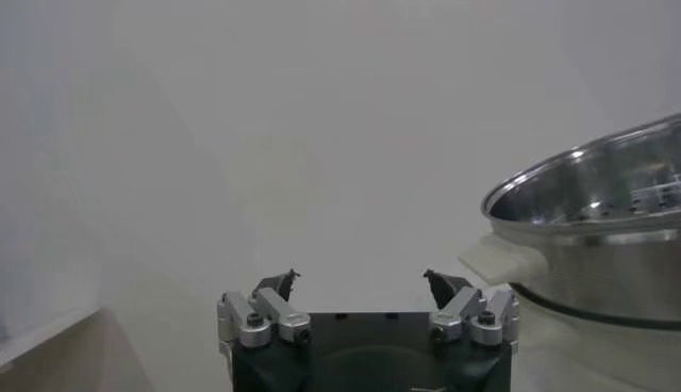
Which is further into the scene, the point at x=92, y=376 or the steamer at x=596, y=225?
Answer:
The point at x=92, y=376.
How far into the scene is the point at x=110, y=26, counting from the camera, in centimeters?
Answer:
About 57.3 cm.
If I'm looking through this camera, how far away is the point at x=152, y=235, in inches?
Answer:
About 24.2 in.
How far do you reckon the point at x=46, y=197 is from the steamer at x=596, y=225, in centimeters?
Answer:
About 78.2 cm.
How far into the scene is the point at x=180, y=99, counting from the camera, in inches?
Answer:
About 23.2 in.
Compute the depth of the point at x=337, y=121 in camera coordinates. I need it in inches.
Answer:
About 23.5 in.
